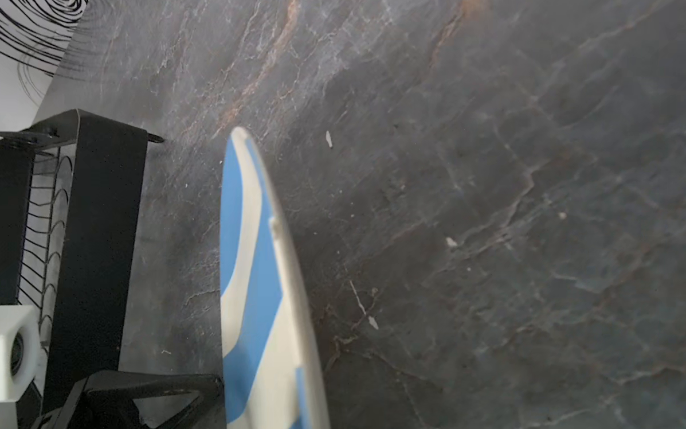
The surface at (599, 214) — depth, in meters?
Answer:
approximately 0.129 m
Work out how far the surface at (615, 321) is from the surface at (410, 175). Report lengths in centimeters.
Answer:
approximately 8.4 cm
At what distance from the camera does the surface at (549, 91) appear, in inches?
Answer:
approximately 5.6 in
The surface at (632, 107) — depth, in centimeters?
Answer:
approximately 12.8 cm
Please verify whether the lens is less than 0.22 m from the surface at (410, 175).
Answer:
yes
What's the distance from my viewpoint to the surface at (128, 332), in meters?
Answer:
approximately 0.322 m
